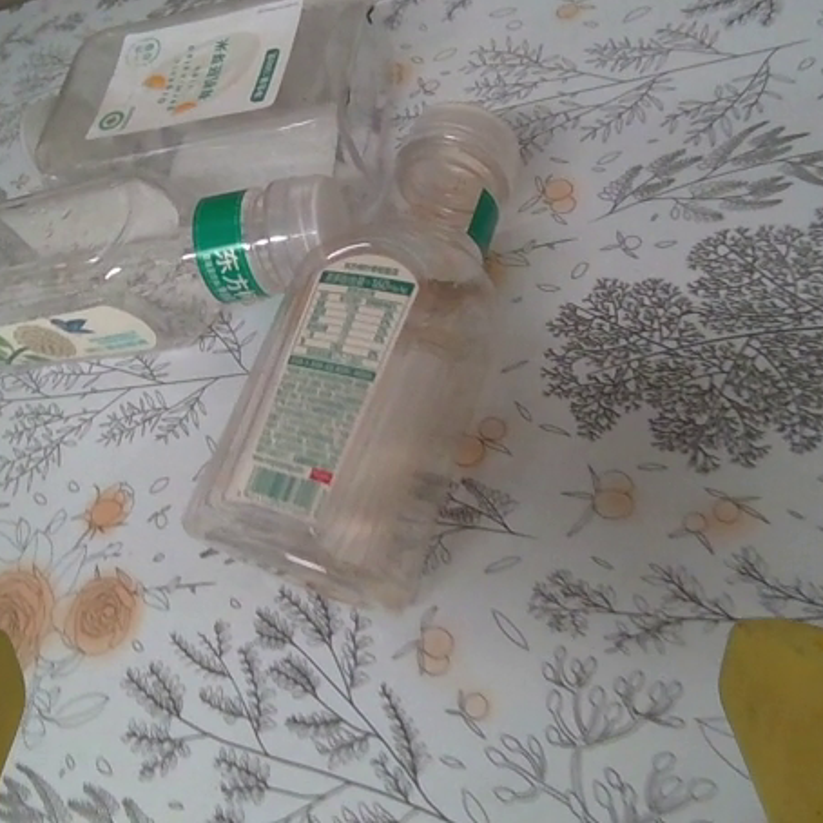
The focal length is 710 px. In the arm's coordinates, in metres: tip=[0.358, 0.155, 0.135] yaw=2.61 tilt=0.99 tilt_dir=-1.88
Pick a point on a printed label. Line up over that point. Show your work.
Printed label: pixel (341, 408)
Where the gripper would land: (513, 720)
Error right in the image ≈ -0.027 m
Error up in the image ≈ 0.071 m
Image right, in the arm's axes = (cos(yaw), sin(yaw)) = (cos(2.61), sin(2.61)) = (-0.862, 0.507)
Image up, in the arm's axes = (-sin(yaw), cos(yaw)) = (-0.507, -0.862)
Move = error right × image right + error up × image up = -0.027 × (-0.862, 0.507) + 0.071 × (-0.507, -0.862) = (-0.013, -0.075) m
New position = tip + move = (0.358, 0.155) + (-0.013, -0.075) = (0.345, 0.080) m
Length of the move = √((-0.013)² + (-0.075)²) = 0.076 m
Already lined up (within 0.02 m)? 0.076 ≥ 0.02, so no
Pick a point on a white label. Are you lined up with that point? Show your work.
White label: pixel (203, 71)
Where the gripper would land: (513, 720)
Error right in the image ≈ -0.085 m
Error up in the image ≈ 0.235 m
Image right, in the arm's axes = (cos(yaw), sin(yaw)) = (cos(2.61), sin(2.61)) = (-0.862, 0.507)
Image up, in the arm's axes = (-sin(yaw), cos(yaw)) = (-0.507, -0.862)
Move = error right × image right + error up × image up = -0.085 × (-0.862, 0.507) + 0.235 × (-0.507, -0.862) = (-0.046, -0.246) m
New position = tip + move = (0.358, 0.155) + (-0.046, -0.246) = (0.312, -0.091) m
Length of the move = √((-0.046)² + (-0.246)²) = 0.250 m
Lined up (within 0.02 m)? 0.250 ≥ 0.02, so no
